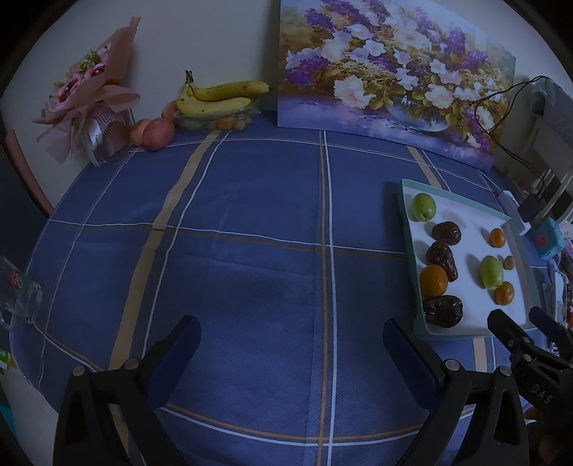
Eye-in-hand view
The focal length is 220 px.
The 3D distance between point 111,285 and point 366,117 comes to fifty-three centimetres.
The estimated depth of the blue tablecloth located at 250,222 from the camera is twenty-seven centimetres.
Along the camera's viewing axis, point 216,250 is twenty-five centimetres out.
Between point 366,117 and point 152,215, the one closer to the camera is point 152,215.
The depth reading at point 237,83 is thirty-five centimetres.
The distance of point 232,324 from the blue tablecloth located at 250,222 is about thirteen centimetres.
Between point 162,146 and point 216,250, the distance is thirty-one centimetres.
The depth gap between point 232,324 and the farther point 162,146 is seventeen centimetres.
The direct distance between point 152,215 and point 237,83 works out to thirty-two centimetres.
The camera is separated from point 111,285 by twenty-two centimetres.
